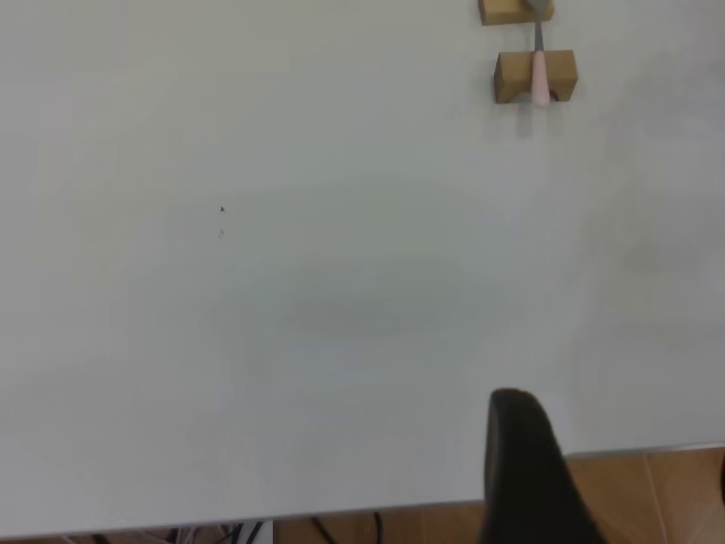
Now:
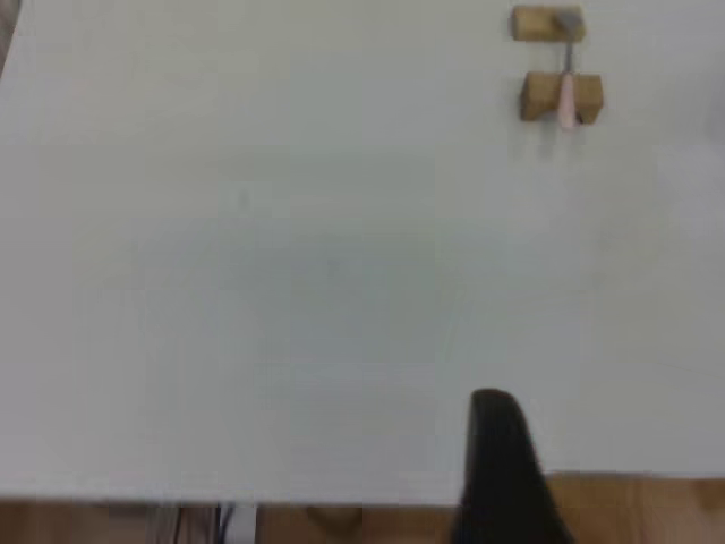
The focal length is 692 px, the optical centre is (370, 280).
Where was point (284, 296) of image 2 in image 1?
[277, 304]
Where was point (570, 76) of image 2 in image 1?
[541, 54]
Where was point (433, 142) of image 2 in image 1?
[411, 134]
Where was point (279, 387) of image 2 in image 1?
[281, 397]
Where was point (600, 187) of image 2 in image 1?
[585, 160]
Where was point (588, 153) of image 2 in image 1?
[568, 128]
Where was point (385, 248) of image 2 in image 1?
[374, 245]
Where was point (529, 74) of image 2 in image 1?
[500, 55]
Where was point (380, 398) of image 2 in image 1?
[385, 397]
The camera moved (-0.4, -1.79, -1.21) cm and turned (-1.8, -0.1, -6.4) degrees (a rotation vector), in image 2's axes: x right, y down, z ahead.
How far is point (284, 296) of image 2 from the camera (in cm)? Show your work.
Match in image 1: (277, 304)
Lens distortion: small
Without the rotation = (277, 304) rotated by (1.8, 0.1, 6.4) degrees = (277, 272)
Shift in y = 272 - 296 = -24 px
Pixels from centre = 272 - 280 = -8 px
Depth = (focal length · move down - pixels from centre · move ahead) / shift = (692 · (-1.79) - (-8) · (-1.21)) / (-24) = (-1238.68 - 9.68) / (-24) = -1248.36 / (-24) = 52.0 cm
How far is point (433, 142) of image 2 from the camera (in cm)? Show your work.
Match in image 1: (411, 134)
Lens distortion: small
Without the rotation = (411, 134) rotated by (1.8, 0.1, 6.4) degrees = (430, 117)
Shift in y = 117 - 142 = -25 px
Pixels from centre = 117 - 280 = -163 px
Depth = (focal length · move down - pixels from centre · move ahead) / shift = (692 · (-1.79) - (-163) · (-1.21)) / (-25) = (-1238.68 - 197.23) / (-25) = -1435.91 / (-25) = 57.4 cm
